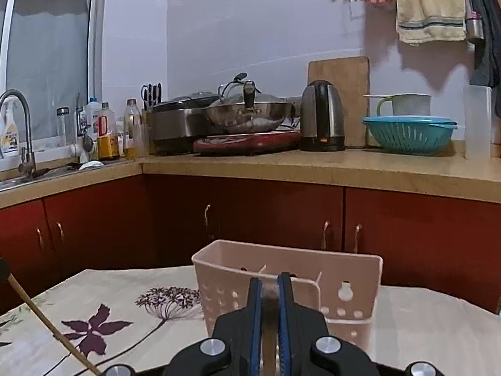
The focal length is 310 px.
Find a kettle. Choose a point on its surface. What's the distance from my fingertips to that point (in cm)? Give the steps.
Where the fingertips would meet: pixel (270, 295), depth ≈ 12.9 cm
Kettle: pixel (321, 107), depth ≈ 88.3 cm
Forward = object depth − fingertip depth = 88.3 − 12.9 = 75.4 cm
Right of the fingertips ≈ 16.1 cm
Down from the fingertips ≈ -35.0 cm
Distance = √(forward² + right² + down²) = √(75.4² + 16.1² + (-35.0)²) = 84.7 cm
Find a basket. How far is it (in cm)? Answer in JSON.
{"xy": [402, 134], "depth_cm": 78.4}
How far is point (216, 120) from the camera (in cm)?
100.0
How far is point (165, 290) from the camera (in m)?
0.524
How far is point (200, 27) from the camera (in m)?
1.421
